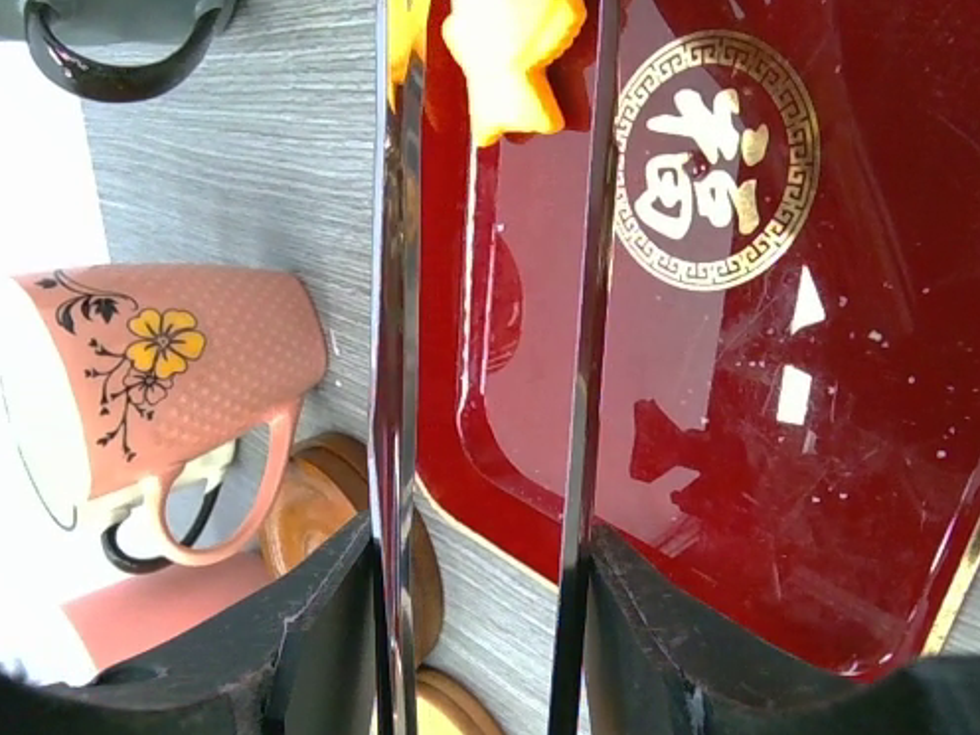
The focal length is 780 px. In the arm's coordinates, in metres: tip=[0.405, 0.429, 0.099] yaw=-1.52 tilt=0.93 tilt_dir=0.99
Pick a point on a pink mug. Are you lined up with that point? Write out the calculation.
Pink mug: at (141, 368)
Spot straight below the gripper: (701, 446)
Gap right in the picture ≈ -0.160 m
Gap up in the picture ≈ 0.001 m
Picture right, in the arm's axes = (cos(yaw), sin(yaw)) = (cos(-1.52), sin(-1.52)) = (0.051, -0.999)
Picture up, in the arm's axes = (-sin(yaw), cos(yaw)) = (0.999, 0.051)
Move = gap right * picture right + gap up * picture up = -0.160 * (0.051, -0.999) + 0.001 * (0.999, 0.051) = (-0.007, 0.160) m
New position = tip + move = (0.405, 0.429) + (-0.007, 0.160) = (0.398, 0.589) m
Length of the move = sqrt((-0.007)^2 + 0.160^2) = 0.160 m
Lined up (within 0.02 m)? 0.160 >= 0.02, so no
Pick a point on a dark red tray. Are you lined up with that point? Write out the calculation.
Dark red tray: at (834, 372)
Spot straight below the gripper: (701, 446)
Gap right in the picture ≈ 0.030 m
Gap up in the picture ≈ 0.025 m
Picture right, in the arm's axes = (cos(yaw), sin(yaw)) = (cos(-1.52), sin(-1.52)) = (0.051, -0.999)
Picture up, in the arm's axes = (-sin(yaw), cos(yaw)) = (0.999, 0.051)
Move = gap right * picture right + gap up * picture up = 0.030 * (0.051, -0.999) + 0.025 * (0.999, 0.051) = (0.027, -0.029) m
New position = tip + move = (0.405, 0.429) + (0.027, -0.029) = (0.432, 0.400) m
Length of the move = sqrt(0.027^2 + (-0.029)^2) = 0.040 m
Lined up (within 0.02 m)? 0.040 >= 0.02, so no
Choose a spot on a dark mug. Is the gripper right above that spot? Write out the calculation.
Dark mug: at (62, 12)
Spot straight below the gripper: (701, 446)
Gap right in the picture ≈ -0.194 m
Gap up in the picture ≈ 0.108 m
Picture right, in the arm's axes = (cos(yaw), sin(yaw)) = (cos(-1.52), sin(-1.52)) = (0.051, -0.999)
Picture up, in the arm's axes = (-sin(yaw), cos(yaw)) = (0.999, 0.051)
Move = gap right * picture right + gap up * picture up = -0.194 * (0.051, -0.999) + 0.108 * (0.999, 0.051) = (0.098, 0.199) m
New position = tip + move = (0.405, 0.429) + (0.098, 0.199) = (0.503, 0.628) m
Length of the move = sqrt(0.098^2 + 0.199^2) = 0.222 m
Lined up (within 0.02 m)? 0.222 >= 0.02, so no
